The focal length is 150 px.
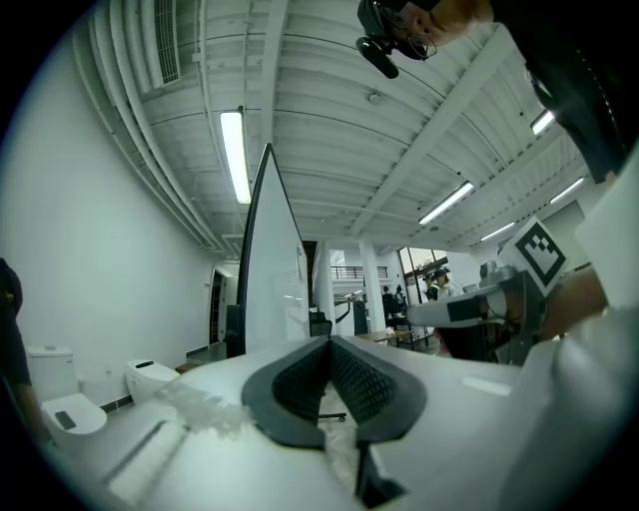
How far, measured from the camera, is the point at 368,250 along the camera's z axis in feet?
10.254

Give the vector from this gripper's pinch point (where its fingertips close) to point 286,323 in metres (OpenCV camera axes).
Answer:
(-0.157, 0.227, 0.489)

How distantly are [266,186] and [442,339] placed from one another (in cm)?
55.5

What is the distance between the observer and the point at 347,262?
3939 millimetres

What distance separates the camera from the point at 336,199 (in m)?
2.342

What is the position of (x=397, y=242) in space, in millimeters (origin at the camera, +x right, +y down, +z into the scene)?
(1828, -380, 3369)

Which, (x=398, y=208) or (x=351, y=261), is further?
(x=351, y=261)

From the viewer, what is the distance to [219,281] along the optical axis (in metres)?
3.614

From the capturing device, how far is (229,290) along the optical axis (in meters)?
3.606

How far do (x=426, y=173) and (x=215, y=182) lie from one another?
312.0 centimetres

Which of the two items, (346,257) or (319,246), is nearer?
(319,246)

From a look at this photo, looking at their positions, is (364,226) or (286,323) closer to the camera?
(286,323)

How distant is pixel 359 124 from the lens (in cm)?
126.2

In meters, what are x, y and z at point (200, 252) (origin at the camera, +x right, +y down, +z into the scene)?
(-2.744, -0.133, 2.880)

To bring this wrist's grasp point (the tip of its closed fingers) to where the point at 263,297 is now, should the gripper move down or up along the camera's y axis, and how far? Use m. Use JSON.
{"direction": "down", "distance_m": 0.057}

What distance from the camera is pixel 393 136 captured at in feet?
4.500

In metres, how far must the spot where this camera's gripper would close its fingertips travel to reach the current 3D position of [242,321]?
0.221

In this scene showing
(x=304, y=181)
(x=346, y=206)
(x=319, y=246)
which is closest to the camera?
(x=304, y=181)

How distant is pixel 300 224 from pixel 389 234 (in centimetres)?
211.8

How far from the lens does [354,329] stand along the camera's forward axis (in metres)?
2.881

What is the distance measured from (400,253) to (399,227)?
145.5cm

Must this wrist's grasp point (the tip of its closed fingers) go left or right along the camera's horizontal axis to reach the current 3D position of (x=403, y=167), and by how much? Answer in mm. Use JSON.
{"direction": "right", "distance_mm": 1085}

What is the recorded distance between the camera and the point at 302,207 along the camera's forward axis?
7.987 feet

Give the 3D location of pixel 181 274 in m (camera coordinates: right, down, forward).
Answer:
(-2.641, 0.323, 2.231)

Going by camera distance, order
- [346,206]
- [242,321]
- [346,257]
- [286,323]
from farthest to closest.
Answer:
[346,257], [346,206], [286,323], [242,321]

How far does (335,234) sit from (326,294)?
127.4cm

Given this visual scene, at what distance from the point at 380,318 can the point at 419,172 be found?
2602 mm
